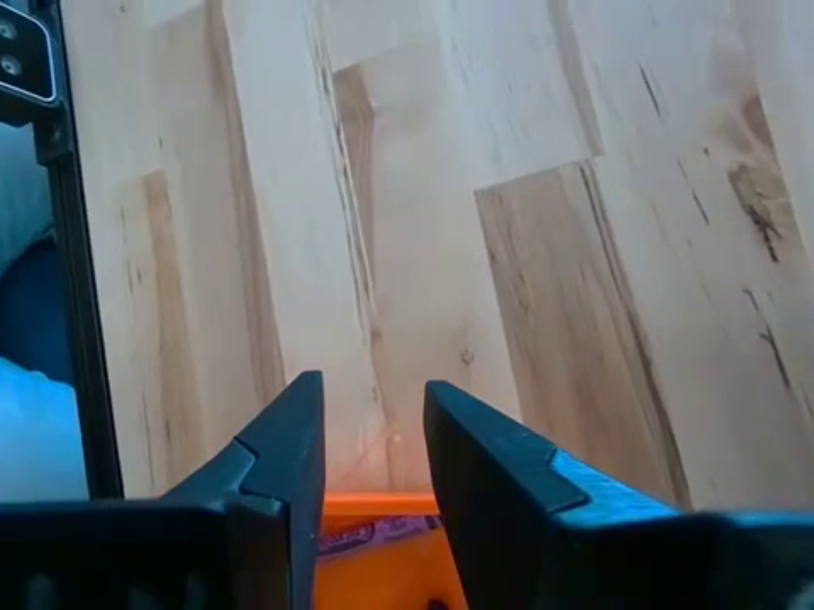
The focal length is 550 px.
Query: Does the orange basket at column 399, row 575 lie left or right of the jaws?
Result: right
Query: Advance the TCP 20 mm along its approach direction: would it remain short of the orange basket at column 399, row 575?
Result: yes
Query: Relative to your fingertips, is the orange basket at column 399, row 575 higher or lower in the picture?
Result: lower
